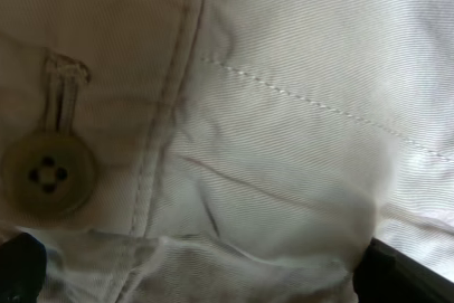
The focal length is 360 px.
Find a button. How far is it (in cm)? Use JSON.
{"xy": [47, 162], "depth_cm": 8.7}
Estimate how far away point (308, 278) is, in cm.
10.3
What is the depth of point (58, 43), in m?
0.084
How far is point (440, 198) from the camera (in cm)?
10.6
